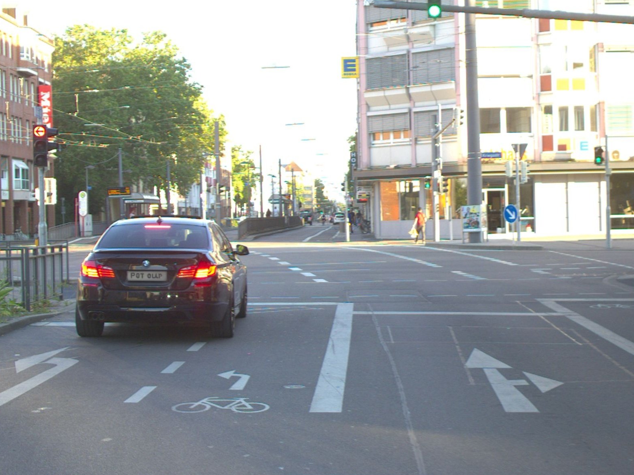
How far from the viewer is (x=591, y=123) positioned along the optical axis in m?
70.3

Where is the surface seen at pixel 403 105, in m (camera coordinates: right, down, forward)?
(4.57, -6.91, 72.69)

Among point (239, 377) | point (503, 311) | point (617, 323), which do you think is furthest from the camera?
point (503, 311)

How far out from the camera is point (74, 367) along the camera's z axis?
13995mm

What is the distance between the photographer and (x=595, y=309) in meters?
21.9

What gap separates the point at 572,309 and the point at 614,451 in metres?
12.8

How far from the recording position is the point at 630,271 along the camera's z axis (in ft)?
107

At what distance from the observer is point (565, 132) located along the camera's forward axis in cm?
6949

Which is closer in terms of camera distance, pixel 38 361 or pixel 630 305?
pixel 38 361

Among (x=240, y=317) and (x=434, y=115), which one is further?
(x=434, y=115)

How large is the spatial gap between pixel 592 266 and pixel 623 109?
121 feet

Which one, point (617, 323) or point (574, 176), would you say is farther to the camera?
point (574, 176)

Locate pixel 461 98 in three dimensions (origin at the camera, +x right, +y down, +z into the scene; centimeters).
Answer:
(730, -702, 6991)

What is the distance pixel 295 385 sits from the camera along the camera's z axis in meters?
12.7

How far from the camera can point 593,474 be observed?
8438mm

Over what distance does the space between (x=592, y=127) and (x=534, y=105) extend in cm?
332

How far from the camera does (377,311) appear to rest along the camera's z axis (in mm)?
20865

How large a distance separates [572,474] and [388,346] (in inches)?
303

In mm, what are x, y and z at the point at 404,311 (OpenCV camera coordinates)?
(1321, 1107, 20819)

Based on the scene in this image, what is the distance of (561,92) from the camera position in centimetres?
6951

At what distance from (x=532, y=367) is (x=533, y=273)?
1837 centimetres

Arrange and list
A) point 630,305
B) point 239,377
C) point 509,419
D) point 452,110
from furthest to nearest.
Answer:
point 452,110
point 630,305
point 239,377
point 509,419

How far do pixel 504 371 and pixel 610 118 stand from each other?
58150 mm
